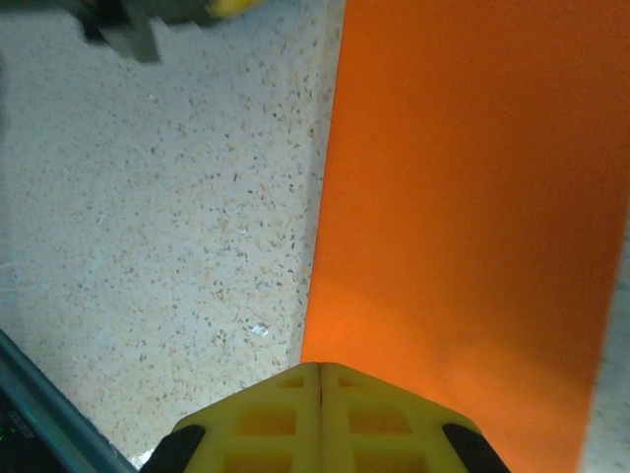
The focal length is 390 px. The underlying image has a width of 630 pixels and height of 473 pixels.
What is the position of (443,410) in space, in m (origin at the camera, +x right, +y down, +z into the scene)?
(0.022, 0.030, 0.068)

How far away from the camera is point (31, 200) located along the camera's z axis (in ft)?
1.076

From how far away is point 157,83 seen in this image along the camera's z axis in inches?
8.90

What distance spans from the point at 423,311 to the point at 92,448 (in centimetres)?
29.4

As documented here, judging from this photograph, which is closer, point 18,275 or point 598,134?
point 598,134

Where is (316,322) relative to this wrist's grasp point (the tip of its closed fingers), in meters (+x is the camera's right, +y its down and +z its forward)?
(-0.001, -0.001, 0.067)

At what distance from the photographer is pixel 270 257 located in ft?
0.576

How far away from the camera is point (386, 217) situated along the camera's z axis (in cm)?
14.2

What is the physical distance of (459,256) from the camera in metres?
0.127

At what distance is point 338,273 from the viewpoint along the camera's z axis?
0.154 meters

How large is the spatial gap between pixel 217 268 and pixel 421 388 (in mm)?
113

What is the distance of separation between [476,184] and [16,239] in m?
0.393

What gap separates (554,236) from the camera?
0.368ft

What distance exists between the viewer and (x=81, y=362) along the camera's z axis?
276mm

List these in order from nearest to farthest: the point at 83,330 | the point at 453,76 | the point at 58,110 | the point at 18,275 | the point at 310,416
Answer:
the point at 310,416 → the point at 453,76 → the point at 83,330 → the point at 58,110 → the point at 18,275

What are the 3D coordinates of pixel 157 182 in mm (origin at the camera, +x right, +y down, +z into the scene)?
(-93, -34, 225)

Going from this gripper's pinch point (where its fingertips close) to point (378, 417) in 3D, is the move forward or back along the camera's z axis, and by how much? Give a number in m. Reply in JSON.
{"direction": "back", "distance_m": 0.021}

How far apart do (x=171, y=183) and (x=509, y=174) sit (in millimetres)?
173

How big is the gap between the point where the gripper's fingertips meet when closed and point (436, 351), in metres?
0.055

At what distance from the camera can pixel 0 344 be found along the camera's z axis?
36.6 centimetres

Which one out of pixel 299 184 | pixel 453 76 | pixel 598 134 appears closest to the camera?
pixel 598 134

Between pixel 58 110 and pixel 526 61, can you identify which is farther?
pixel 58 110

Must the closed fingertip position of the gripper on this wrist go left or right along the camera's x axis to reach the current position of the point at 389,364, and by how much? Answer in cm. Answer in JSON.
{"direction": "right", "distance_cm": 2.5}

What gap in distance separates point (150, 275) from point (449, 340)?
17.5 centimetres

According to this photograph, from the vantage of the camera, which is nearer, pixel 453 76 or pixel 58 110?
pixel 453 76

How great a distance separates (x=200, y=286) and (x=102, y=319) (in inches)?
4.13

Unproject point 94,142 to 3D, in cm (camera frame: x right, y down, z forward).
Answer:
(-15.5, -6.8, 26.7)
